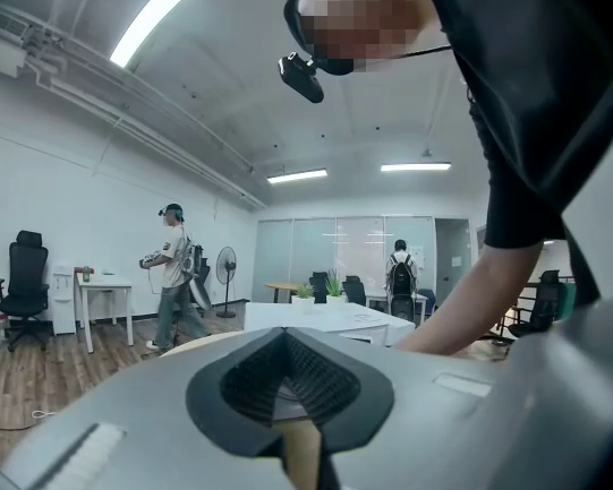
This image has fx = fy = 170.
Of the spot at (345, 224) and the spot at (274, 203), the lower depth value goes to the spot at (345, 224).
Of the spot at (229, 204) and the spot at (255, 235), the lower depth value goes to the spot at (229, 204).
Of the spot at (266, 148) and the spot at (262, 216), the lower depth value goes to the spot at (266, 148).
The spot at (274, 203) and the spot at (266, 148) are 5.2 ft apart.
